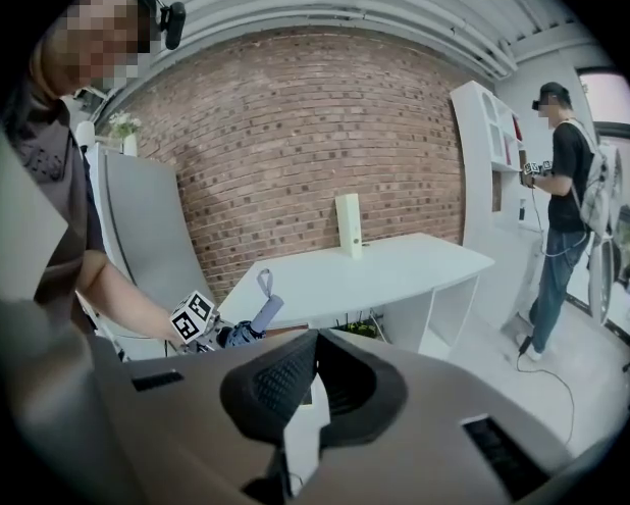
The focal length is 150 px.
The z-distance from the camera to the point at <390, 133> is 83.4 centimeters.
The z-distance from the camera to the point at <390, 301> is 45.7 centimeters.
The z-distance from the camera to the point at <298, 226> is 98.4 centimeters.
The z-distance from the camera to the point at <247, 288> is 67.7 centimeters.
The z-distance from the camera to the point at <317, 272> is 72.2 centimeters.
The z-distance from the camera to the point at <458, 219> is 107.0 centimeters.
